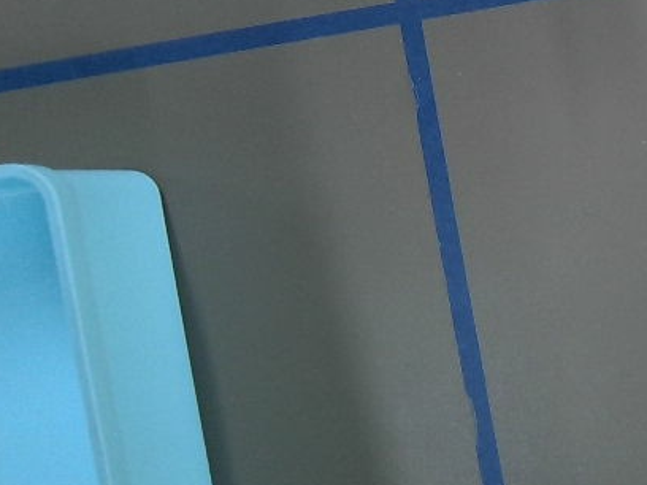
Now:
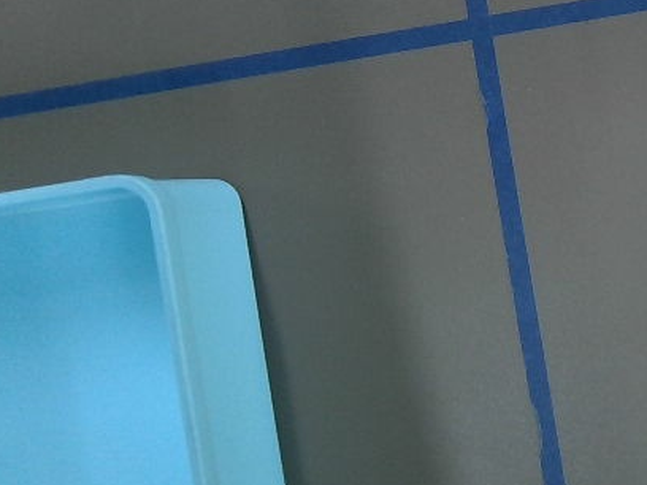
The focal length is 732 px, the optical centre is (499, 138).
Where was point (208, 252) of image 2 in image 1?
[118, 246]
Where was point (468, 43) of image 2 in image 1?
[396, 27]
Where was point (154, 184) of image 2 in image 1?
[52, 174]
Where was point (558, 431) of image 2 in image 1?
[495, 422]
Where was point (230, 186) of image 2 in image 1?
[148, 177]
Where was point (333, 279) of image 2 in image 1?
[259, 273]
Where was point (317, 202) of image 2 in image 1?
[241, 193]
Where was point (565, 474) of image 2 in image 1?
[502, 465]
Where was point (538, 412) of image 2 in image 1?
[473, 403]
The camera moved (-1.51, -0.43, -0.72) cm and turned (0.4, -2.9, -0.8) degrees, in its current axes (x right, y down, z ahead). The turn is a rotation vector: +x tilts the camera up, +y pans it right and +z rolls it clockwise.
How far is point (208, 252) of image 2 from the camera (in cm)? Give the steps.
Match in image 1: (118, 246)
Lens distortion: small
Without the rotation = (118, 246) rotated by (-0.4, 2.9, 0.8) degrees = (162, 244)
Parallax in x = 162 - 208 = -46 px
Pixels from centre = 162 - 499 = -337 px
Depth = (focal length * move right - pixels from centre * move ahead) / parallax = (732 * (-1.51) - (-337) * (-0.72)) / (-46) = (-1105.32 - 242.64) / (-46) = -1347.96 / (-46) = 29.3 cm
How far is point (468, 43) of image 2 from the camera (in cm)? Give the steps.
Match in image 1: (396, 27)
Lens distortion: small
Without the rotation = (396, 27) rotated by (-0.4, 2.9, 0.8) degrees = (435, 32)
Parallax in x = 435 - 468 = -33 px
Pixels from centre = 435 - 499 = -64 px
Depth = (focal length * move right - pixels from centre * move ahead) / parallax = (732 * (-1.51) - (-64) * (-0.72)) / (-33) = (-1105.32 - 46.08) / (-33) = -1151.4 / (-33) = 34.9 cm
